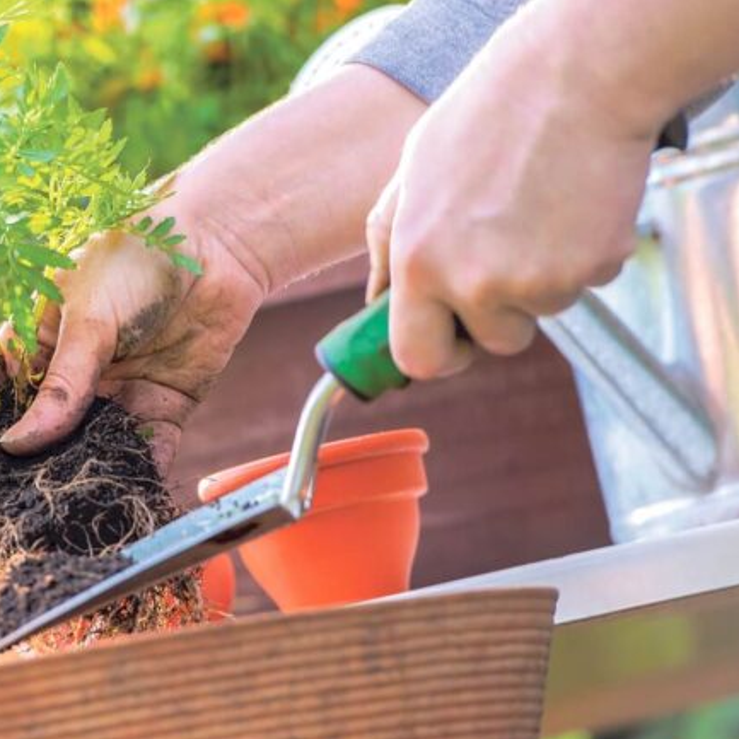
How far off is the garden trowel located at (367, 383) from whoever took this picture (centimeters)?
around 109.4cm
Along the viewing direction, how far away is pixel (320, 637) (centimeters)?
around 99.2cm
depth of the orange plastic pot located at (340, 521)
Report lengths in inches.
around 50.3in
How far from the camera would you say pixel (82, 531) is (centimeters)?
around 122.6cm
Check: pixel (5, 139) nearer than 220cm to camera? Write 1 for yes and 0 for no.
1
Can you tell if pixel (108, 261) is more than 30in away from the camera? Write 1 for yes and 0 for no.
1
